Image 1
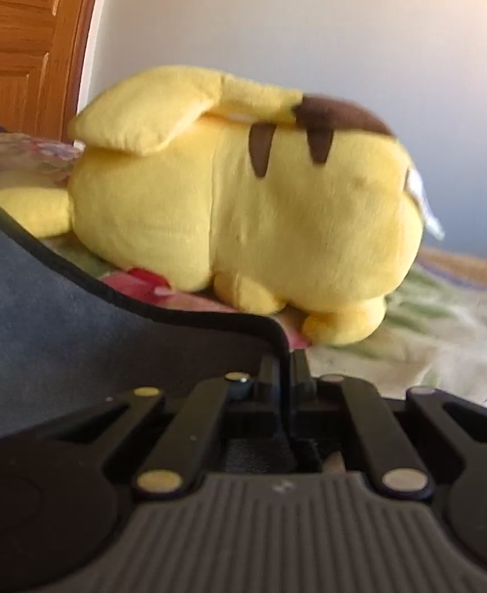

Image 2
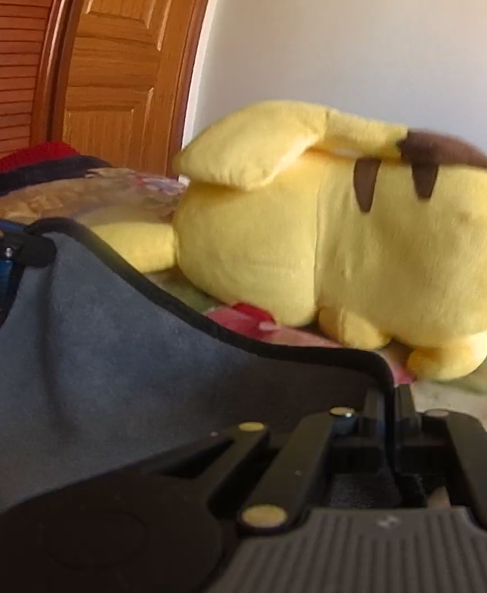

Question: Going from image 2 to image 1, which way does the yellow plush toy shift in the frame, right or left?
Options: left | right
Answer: left

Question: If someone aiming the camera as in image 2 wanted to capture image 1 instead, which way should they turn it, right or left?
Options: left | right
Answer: right

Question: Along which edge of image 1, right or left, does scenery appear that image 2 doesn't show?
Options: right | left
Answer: right

